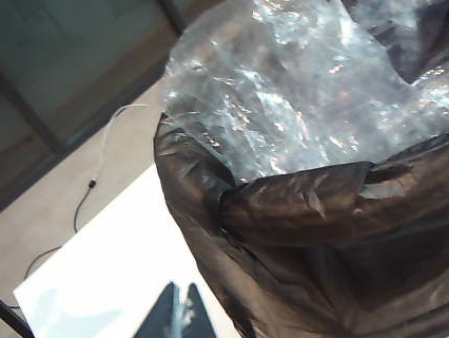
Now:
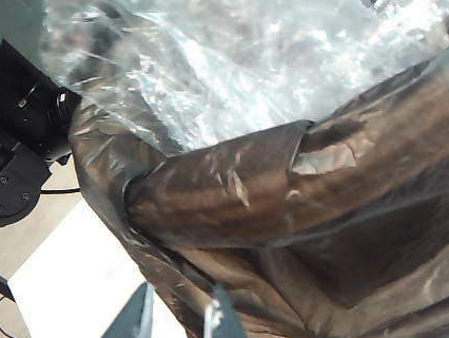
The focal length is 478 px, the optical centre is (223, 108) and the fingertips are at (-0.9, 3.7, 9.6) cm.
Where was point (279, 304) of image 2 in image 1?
[321, 301]
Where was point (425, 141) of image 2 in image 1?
out of view
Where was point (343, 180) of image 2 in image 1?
[393, 204]
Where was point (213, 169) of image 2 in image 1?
[297, 189]
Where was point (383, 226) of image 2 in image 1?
[407, 247]
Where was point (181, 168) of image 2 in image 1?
[270, 186]
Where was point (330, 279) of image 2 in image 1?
[362, 285]
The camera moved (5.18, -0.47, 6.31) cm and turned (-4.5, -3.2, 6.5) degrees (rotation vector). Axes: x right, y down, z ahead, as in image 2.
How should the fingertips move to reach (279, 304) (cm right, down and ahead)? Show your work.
In image 1: (321, 301)
Lens distortion: small
Corrected for the turn = (321, 301) rotated by (4.5, 3.2, -6.5) degrees = (365, 248)
Parallax in x = 365 - 279 = 86 px
Pixels from centre = 365 - 223 = 142 px
Depth = (focal length * move right - pixels from centre * move ahead) / parallax = (478 * 5.18 - 142 * 6.31) / 86 = (2476.04 - 896.02) / 86 = 1580.02 / 86 = 18.4 cm
Right of the camera = (x - centre x) * depth / focal length = (279 - 223) * 18.4 / 478 = 2.2 cm
Down from the camera = (y - centre y) * depth / focal length = (304 - 108) * 18.4 / 478 = 7.5 cm
From the fingertips = (right, down, depth) - fingertips = (2.2, 7.5, 18.4) - (-0.9, 3.7, 9.6) = (3.1, 3.8, 8.8) cm
If I closed now, would that point be between the fingertips? no
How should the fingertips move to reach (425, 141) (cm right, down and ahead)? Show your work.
In image 1: out of view, so can't triangulate
Depth by eye ~ 13.3 cm
Right of the camera = (x - centre x) * depth / focal length = (425 - 223) * 13.3 / 478 = 5.6 cm
Down from the camera = (y - centre y) * depth / focal length = (141 - 108) * 13.3 / 478 = 0.9 cm
From the fingertips = (right, down, depth) - fingertips = (5.6, 0.9, 13.3) - (-0.9, 3.7, 9.6) = (6.5, -2.8, 3.7) cm
If I closed now, would that point be between the fingertips? no
